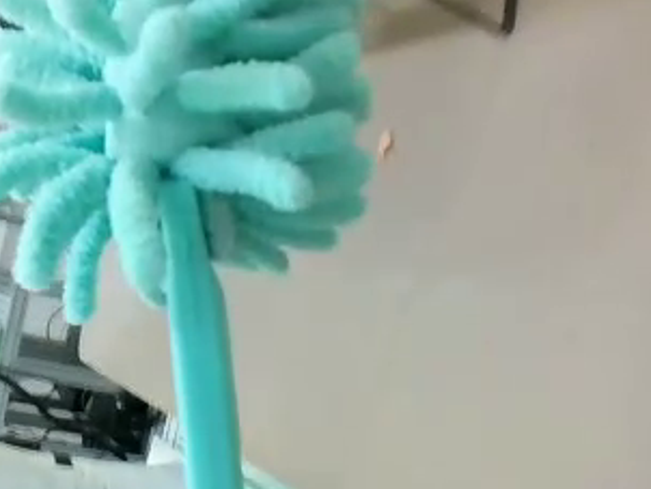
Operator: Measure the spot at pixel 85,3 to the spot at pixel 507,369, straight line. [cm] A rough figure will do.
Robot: roughly 41 cm
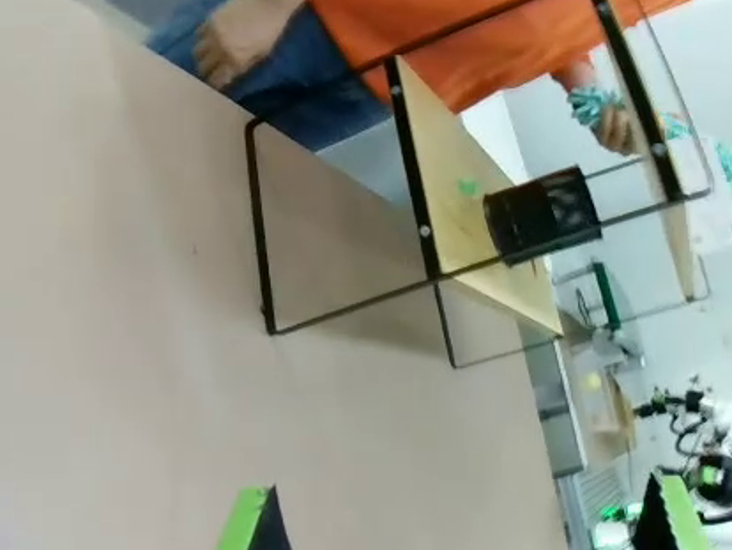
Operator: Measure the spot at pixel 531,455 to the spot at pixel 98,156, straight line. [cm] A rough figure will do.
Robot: roughly 88 cm
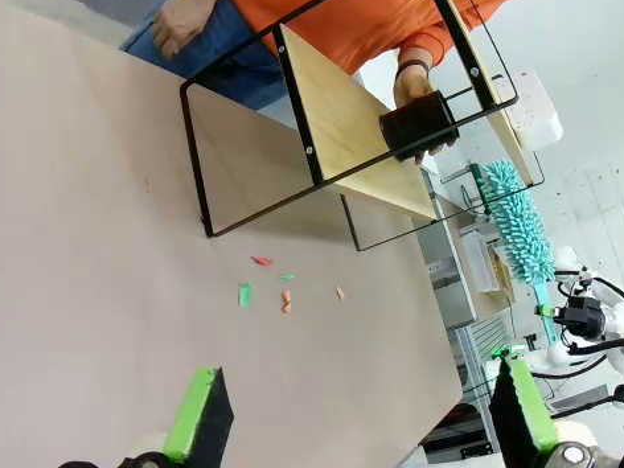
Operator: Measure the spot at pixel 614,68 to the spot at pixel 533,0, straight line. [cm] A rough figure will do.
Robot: roughly 123 cm
